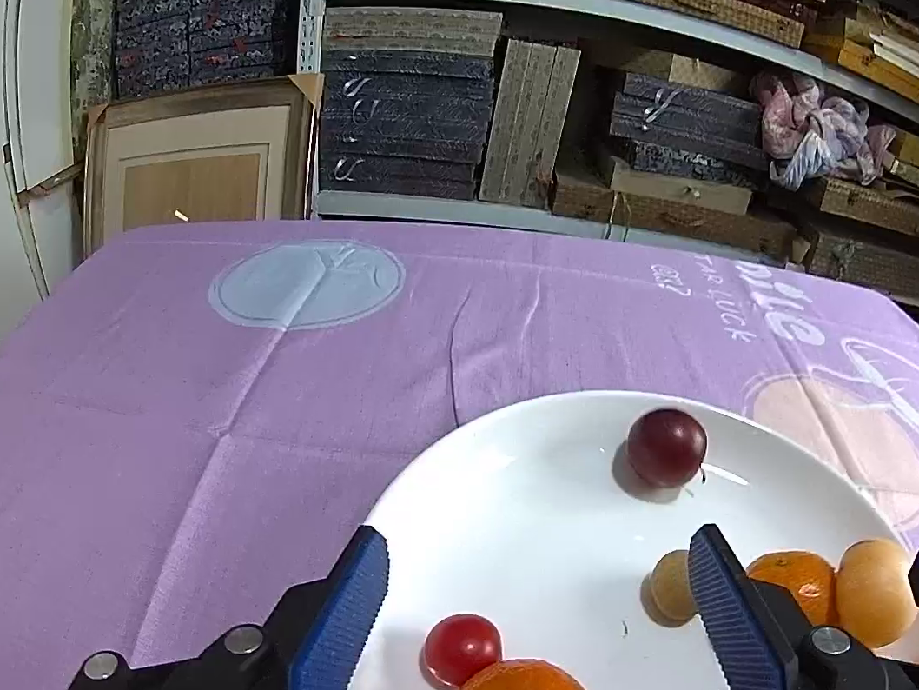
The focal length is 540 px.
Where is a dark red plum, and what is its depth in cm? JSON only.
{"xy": [665, 446], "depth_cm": 24.9}
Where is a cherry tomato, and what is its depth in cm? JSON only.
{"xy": [462, 647], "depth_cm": 16.5}
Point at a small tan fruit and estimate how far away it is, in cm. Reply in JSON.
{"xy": [672, 583], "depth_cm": 20.3}
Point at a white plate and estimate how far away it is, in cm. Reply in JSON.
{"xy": [450, 474], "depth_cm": 22.6}
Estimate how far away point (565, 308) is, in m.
0.418
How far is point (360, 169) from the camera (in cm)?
112.7
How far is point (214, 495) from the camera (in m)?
0.229
